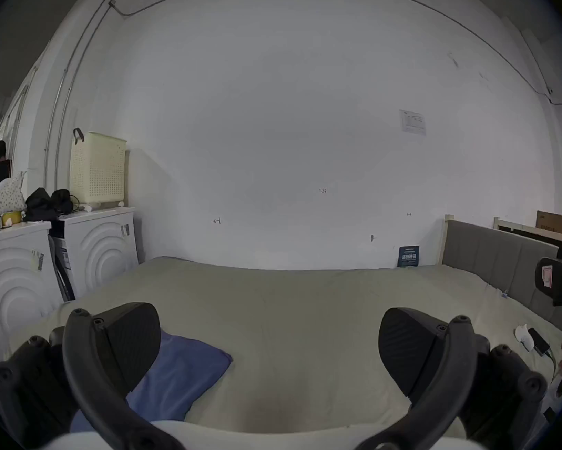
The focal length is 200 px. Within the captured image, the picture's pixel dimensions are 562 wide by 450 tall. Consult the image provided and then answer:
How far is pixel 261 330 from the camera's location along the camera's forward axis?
1.881 feet

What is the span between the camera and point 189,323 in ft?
1.84

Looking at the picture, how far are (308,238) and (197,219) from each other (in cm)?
70.5

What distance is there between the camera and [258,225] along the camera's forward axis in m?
1.17

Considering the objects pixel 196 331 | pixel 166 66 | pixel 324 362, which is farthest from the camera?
pixel 166 66

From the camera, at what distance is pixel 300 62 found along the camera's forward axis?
0.99 metres

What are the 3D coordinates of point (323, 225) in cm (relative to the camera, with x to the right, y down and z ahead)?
(25.6, 0.5, 115.6)

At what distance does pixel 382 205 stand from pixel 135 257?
168.0 cm

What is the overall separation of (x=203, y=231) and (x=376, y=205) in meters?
1.10

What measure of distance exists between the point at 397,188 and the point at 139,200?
1790 mm

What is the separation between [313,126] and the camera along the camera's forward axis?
1.07m

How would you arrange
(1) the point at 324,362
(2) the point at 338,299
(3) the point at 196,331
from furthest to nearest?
1. (2) the point at 338,299
2. (3) the point at 196,331
3. (1) the point at 324,362

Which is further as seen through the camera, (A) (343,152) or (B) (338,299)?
(A) (343,152)

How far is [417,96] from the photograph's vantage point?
99.1 cm

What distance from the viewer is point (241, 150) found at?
3.616 feet

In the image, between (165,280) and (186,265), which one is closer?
(165,280)

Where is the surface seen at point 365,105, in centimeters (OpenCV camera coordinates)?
(55.3, -76.0, 103.0)

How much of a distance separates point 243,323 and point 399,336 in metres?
0.63

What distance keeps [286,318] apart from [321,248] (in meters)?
0.60

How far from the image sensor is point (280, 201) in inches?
44.97

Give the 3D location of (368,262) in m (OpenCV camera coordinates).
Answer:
(0.569, 0.245, 1.183)

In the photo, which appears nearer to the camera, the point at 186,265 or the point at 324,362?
the point at 324,362

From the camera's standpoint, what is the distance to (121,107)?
1.05 meters
